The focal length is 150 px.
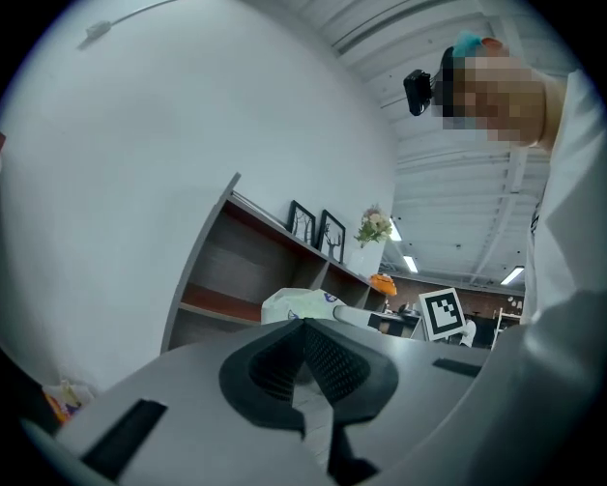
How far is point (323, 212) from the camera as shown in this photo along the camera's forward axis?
1.885 feet

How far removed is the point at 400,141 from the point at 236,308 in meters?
2.082

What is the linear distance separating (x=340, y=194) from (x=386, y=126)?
3.820 feet

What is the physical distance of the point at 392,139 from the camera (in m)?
1.136

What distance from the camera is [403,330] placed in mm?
153

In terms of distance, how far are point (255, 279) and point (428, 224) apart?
9.724 feet

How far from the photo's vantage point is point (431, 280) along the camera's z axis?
3420mm

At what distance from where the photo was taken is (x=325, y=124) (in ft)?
1.916

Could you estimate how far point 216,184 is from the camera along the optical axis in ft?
1.138

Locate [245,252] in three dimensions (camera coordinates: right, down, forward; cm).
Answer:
(-16.6, 2.8, 40.4)

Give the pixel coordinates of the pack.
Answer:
[300,304]

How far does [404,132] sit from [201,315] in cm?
213.9

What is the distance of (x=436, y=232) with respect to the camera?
2157 millimetres

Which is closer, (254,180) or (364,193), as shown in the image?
(254,180)

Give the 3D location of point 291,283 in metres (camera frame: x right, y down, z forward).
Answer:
(-0.042, 0.140, 0.490)

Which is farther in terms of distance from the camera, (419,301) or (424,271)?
(424,271)

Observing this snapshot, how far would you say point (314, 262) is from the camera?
0.450 meters

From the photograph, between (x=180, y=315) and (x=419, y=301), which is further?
(x=180, y=315)
